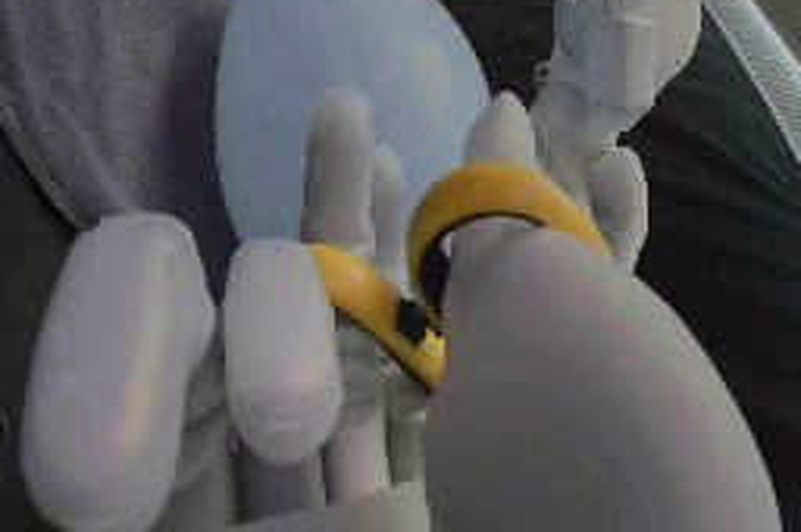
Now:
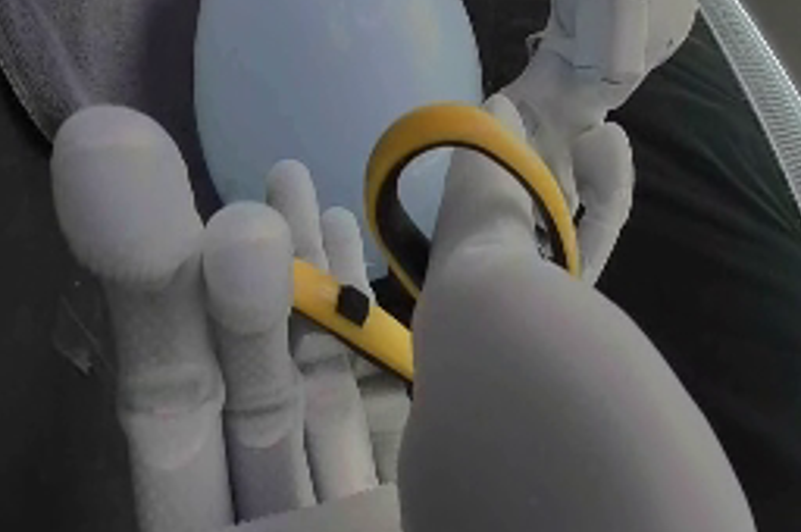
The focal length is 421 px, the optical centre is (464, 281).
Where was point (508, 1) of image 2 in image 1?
[509, 10]
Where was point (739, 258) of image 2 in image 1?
[755, 244]
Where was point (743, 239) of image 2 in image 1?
[757, 225]
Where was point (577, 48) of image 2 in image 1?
[587, 81]
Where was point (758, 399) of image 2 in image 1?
[782, 384]
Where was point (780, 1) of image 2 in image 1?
out of view
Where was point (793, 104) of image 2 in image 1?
[798, 83]
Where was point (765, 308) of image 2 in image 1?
[783, 292]
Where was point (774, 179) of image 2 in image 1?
[784, 161]
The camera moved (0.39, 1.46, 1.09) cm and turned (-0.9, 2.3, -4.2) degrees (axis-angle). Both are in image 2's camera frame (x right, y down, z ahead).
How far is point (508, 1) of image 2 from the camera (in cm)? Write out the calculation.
Match in image 1: (509, 10)
Lens distortion: too large to triangulate
Depth by eye ≈ 143.0 cm
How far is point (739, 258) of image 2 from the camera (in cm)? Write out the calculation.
Match in image 1: (755, 244)
Lens distortion: too large to triangulate
Depth by eye ≈ 113.8 cm
